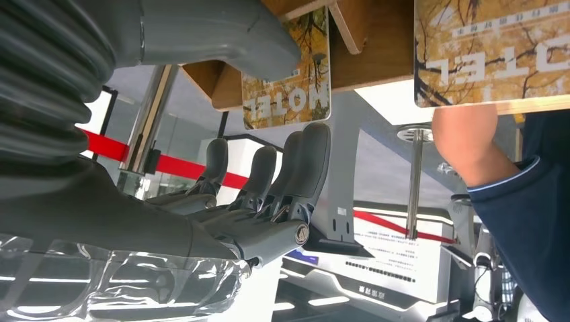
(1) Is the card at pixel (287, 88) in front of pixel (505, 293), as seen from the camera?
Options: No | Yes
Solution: Yes
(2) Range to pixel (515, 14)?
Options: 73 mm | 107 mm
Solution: 73 mm
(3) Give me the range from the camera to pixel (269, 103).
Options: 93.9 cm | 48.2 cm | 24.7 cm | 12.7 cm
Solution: 12.7 cm
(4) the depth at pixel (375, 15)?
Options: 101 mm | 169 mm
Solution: 101 mm
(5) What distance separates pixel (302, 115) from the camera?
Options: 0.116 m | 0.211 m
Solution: 0.116 m
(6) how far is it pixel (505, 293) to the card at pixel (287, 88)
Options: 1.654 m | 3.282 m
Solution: 1.654 m
